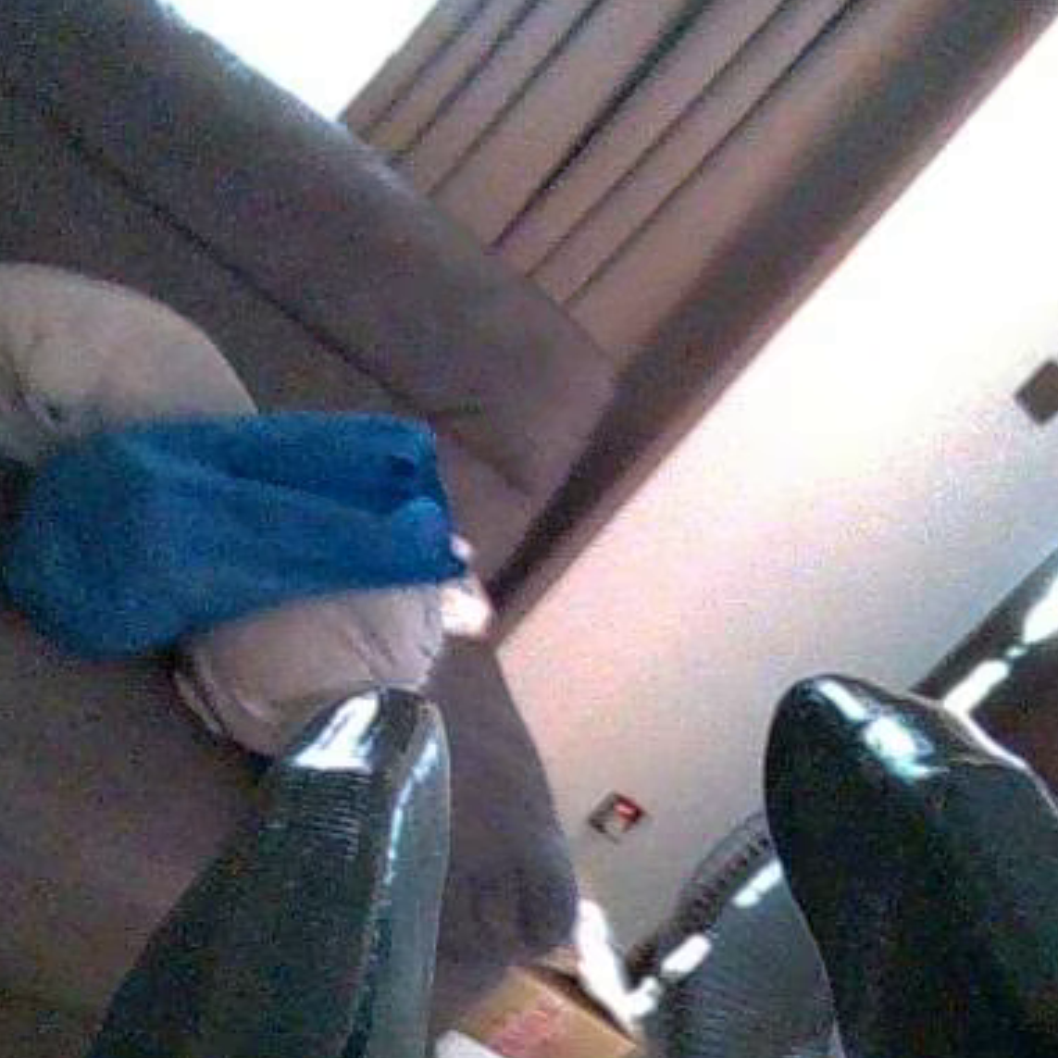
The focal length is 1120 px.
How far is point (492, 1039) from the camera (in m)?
1.11
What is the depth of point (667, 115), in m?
1.36
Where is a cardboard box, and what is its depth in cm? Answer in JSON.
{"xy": [540, 1023], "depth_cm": 111.4}
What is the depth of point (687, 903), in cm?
76.6
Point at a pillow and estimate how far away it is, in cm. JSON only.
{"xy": [45, 356], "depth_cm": 98.9}
